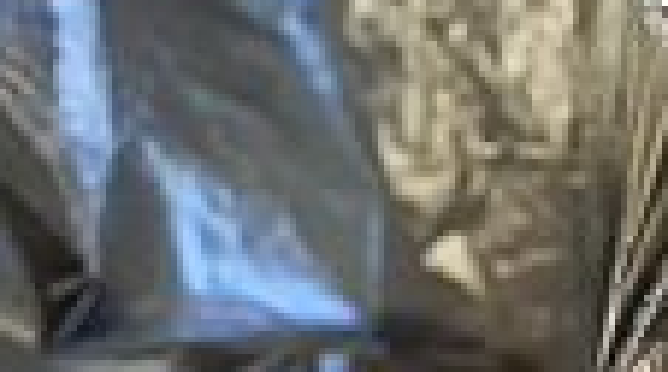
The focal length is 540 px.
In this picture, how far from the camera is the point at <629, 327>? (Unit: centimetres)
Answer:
That's 11.7 centimetres.
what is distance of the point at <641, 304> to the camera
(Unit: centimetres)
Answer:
11.7 centimetres.
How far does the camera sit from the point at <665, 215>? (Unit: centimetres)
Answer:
About 12.0 centimetres.
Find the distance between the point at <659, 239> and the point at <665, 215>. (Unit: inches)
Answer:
Around 0.2 inches, point to point.
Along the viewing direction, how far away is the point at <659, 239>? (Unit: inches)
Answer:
Maybe 4.7 inches.
